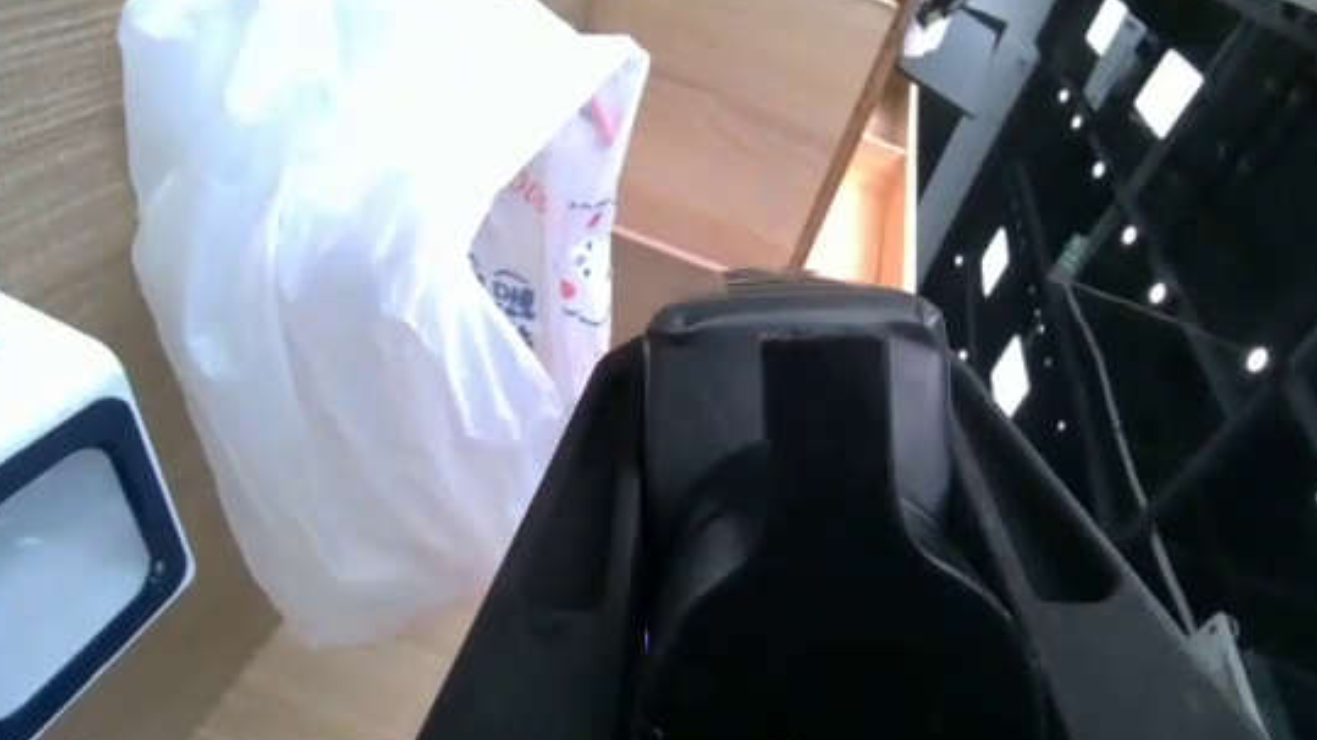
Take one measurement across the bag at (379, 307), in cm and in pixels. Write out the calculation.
Actual size ≈ 20.3 cm
Edges: (150, 307), (609, 307)
Size in the image = 609 - 150 = 459 px
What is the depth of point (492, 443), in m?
0.24
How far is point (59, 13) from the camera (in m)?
0.23
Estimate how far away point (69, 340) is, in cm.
23.1
